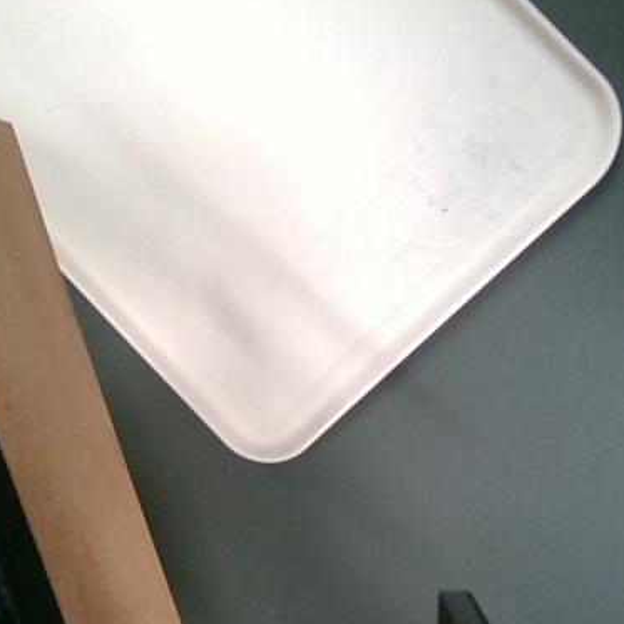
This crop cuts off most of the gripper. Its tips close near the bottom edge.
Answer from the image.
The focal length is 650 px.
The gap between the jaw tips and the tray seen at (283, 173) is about 0.256 m.
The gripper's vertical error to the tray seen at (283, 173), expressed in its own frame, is 0.141 m up.
